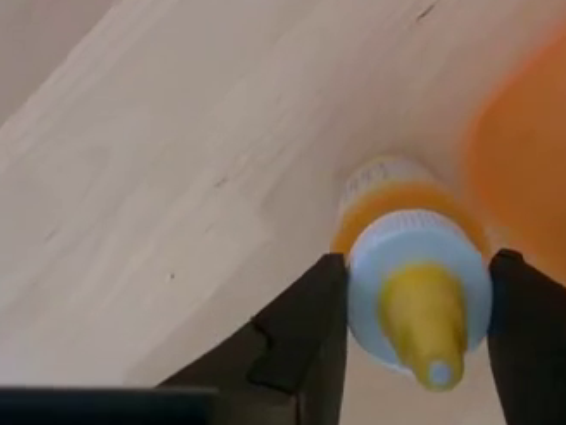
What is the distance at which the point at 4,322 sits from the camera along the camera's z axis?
0.709 feet

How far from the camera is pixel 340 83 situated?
0.180 metres

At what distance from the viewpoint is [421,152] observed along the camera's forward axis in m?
0.180

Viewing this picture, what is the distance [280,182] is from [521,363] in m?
0.130

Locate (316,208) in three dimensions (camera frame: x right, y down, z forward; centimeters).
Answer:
(1.2, -0.2, 19.0)

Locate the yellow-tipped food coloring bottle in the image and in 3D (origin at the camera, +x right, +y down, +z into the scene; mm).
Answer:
(416, 282), at (21, 11, 86)

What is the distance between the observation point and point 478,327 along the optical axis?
0.082 metres

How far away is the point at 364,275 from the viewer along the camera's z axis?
0.091 meters

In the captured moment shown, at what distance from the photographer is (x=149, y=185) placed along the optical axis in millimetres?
197

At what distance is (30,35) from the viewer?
0.194 metres

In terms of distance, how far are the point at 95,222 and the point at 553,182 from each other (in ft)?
0.513

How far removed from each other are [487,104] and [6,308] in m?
0.184

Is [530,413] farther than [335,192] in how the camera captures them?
No

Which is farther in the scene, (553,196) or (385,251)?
(553,196)

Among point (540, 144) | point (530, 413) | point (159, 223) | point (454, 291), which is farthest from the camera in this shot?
point (159, 223)

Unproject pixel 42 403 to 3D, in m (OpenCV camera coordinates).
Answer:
(-0.015, 0.012, 0.038)

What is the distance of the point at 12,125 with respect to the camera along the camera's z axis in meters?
0.201

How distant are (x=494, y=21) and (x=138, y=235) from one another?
5.48 inches
